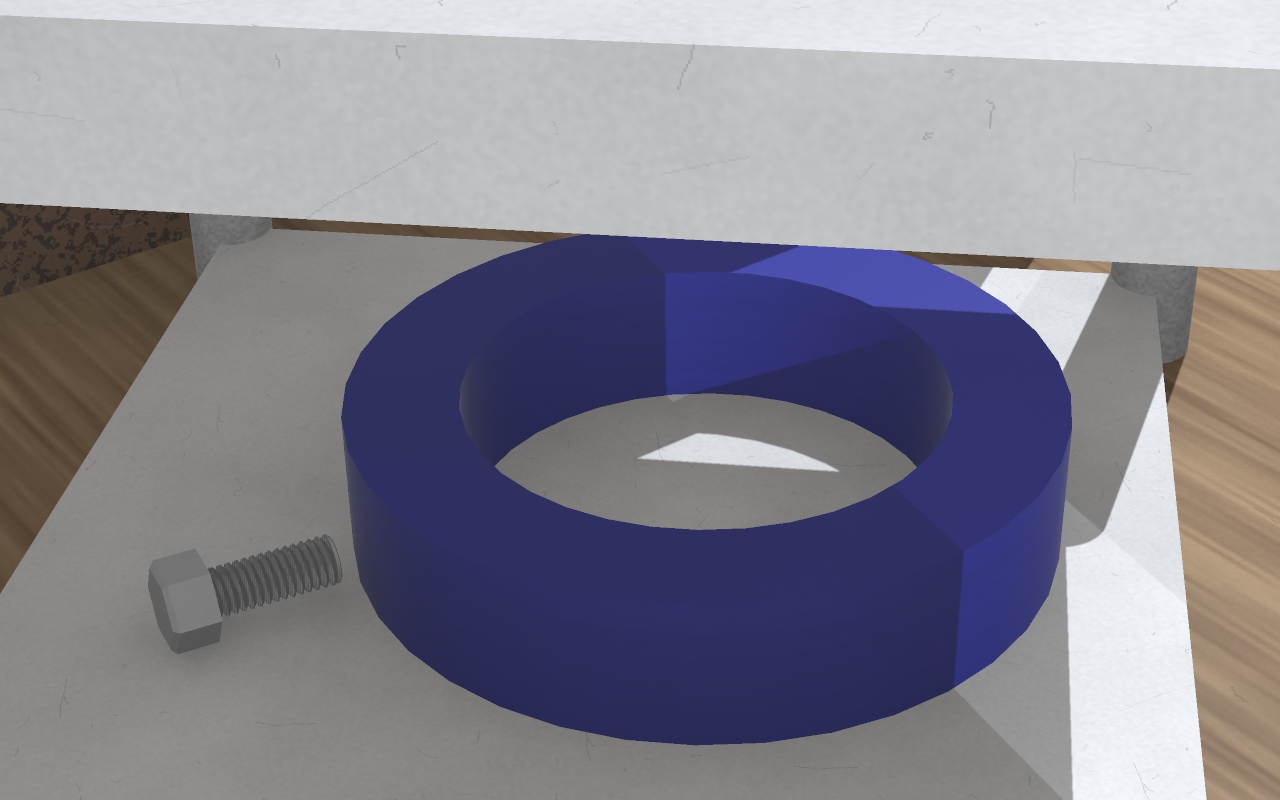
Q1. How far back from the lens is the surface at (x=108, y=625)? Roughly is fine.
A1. 35 centimeters from the camera.

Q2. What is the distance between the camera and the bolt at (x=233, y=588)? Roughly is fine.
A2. It's about 34 centimeters away.

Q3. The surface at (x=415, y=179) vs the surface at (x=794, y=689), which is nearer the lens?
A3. The surface at (x=415, y=179) is the nearer one.

